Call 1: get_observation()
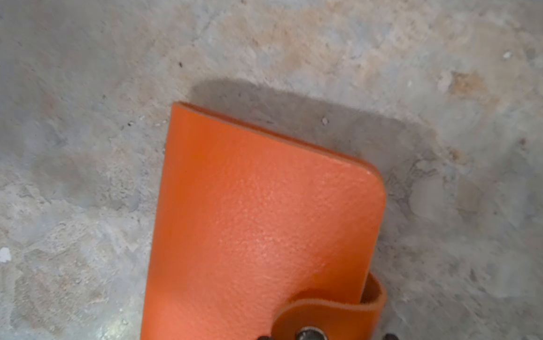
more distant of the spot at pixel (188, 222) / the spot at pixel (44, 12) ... The spot at pixel (44, 12)
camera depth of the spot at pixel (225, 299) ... 0.102 metres
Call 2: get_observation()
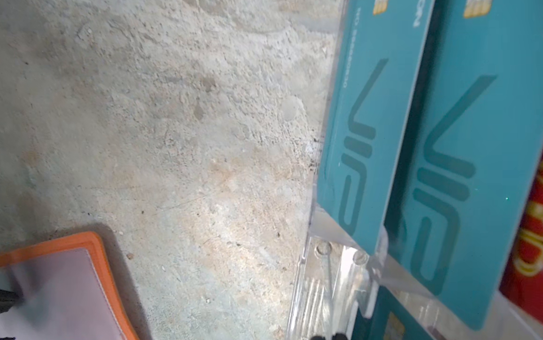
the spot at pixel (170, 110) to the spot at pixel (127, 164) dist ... 0.035 metres
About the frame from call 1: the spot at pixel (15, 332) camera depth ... 0.177 metres
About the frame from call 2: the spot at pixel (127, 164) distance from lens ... 0.171 metres
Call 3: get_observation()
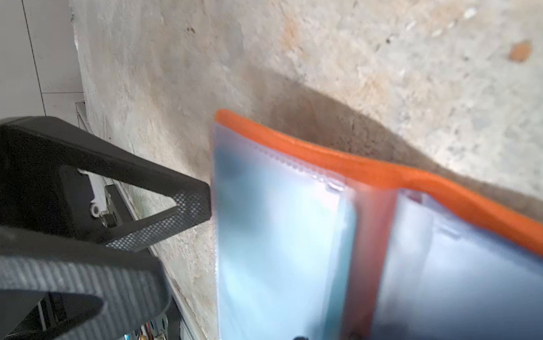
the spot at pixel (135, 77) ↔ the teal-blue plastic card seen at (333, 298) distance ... 0.232 metres
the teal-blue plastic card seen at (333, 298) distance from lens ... 0.085 metres
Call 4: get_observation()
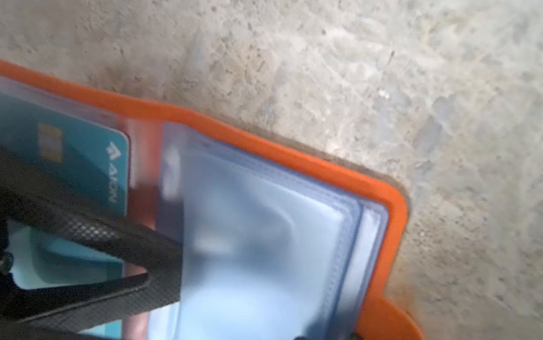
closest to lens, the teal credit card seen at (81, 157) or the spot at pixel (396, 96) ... The spot at pixel (396, 96)
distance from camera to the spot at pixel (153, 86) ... 0.113 metres
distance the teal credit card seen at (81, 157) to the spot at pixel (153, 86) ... 0.029 metres
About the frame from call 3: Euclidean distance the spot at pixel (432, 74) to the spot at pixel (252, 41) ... 0.074 metres
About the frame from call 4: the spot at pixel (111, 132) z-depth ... 0.101 metres
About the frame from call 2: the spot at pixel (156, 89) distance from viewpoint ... 0.159 metres
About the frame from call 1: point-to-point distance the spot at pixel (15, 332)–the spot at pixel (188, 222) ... 0.136 metres
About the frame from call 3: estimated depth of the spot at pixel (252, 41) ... 0.121 metres
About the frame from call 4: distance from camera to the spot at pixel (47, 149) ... 0.110 metres
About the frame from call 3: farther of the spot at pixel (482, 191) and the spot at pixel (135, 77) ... The spot at pixel (135, 77)
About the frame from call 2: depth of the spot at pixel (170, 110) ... 0.159 metres
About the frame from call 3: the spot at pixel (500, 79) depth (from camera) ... 0.054 metres
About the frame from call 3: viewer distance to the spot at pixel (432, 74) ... 0.065 metres
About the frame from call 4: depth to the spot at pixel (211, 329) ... 0.114 metres
